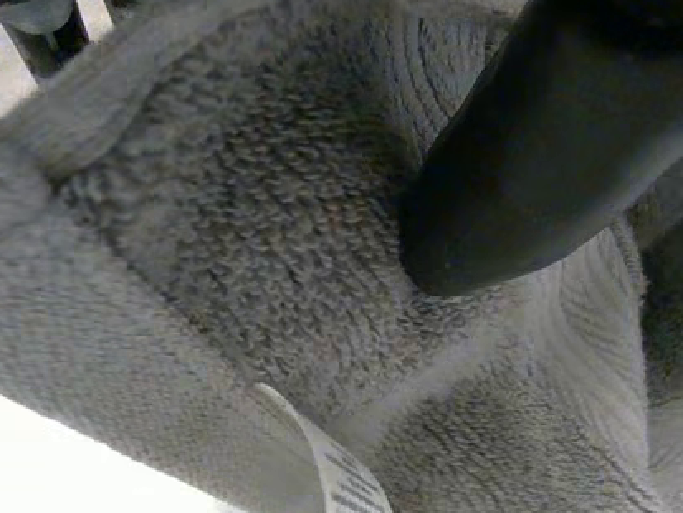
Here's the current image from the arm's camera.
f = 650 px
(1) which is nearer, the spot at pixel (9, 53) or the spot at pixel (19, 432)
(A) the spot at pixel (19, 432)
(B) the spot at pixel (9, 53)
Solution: (A) the spot at pixel (19, 432)
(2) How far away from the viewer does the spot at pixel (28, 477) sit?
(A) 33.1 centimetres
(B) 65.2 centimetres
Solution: (A) 33.1 centimetres
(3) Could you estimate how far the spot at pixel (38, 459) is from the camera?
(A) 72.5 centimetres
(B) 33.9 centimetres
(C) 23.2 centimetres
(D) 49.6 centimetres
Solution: (B) 33.9 centimetres
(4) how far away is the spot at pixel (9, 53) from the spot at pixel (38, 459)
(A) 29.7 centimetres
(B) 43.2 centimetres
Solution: (B) 43.2 centimetres
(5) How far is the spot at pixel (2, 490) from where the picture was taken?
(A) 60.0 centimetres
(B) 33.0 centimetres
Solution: (B) 33.0 centimetres
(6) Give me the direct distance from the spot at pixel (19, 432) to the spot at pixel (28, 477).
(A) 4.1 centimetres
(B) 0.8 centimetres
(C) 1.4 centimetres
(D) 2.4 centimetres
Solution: (A) 4.1 centimetres
